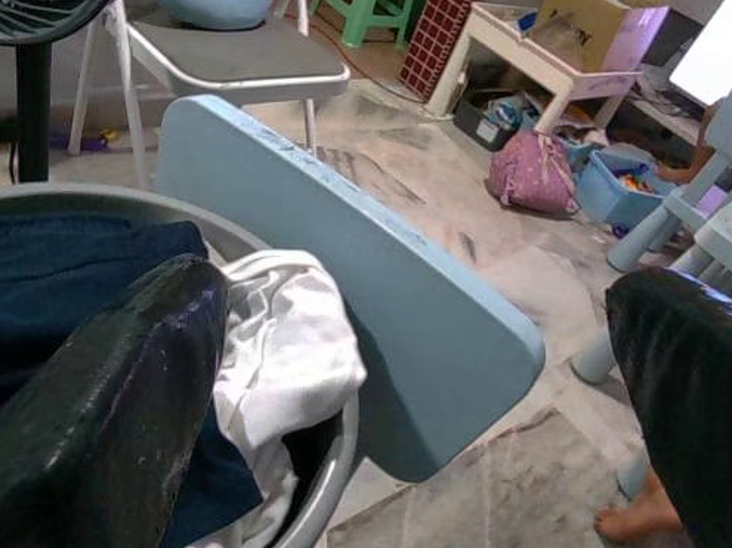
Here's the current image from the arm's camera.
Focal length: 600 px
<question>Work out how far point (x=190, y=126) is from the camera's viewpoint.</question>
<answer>roughly 50.4 cm</answer>
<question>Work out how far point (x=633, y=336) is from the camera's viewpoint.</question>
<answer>roughly 9.4 cm</answer>
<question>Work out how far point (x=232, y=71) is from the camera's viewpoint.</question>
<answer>roughly 99.0 cm</answer>
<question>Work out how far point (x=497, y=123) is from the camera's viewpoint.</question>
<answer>roughly 183.9 cm</answer>
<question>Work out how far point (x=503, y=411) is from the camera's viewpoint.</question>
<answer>roughly 42.4 cm</answer>
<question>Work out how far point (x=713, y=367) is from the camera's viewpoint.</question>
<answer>roughly 7.4 cm</answer>
